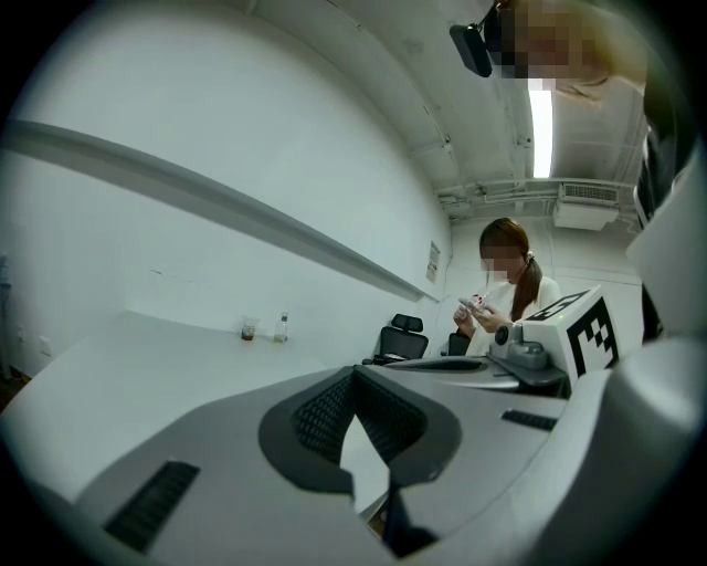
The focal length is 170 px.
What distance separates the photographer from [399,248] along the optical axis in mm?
1606

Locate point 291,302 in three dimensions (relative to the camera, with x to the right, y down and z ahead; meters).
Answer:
(-0.395, 0.117, 1.046)

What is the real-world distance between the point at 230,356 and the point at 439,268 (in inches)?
107.05

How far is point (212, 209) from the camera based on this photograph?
679mm

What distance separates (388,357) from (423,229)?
1.582m

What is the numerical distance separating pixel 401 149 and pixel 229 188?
183.7 centimetres

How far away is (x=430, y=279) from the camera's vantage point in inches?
88.63

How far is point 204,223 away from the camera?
26.17 inches

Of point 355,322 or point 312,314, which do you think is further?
point 355,322

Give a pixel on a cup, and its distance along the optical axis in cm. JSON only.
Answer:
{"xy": [249, 329], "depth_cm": 77.9}

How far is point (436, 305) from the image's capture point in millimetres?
2623

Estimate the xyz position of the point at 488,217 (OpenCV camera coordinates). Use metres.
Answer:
(2.382, -1.172, 2.337)

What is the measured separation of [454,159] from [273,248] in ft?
7.054

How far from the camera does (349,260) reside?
53.61 inches

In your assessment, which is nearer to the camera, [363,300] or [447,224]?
[363,300]

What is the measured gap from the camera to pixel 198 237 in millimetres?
651

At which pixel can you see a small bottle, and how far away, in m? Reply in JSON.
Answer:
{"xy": [282, 327], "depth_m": 0.875}

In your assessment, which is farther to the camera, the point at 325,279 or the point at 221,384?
the point at 325,279

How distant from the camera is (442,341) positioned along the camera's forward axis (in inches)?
99.39
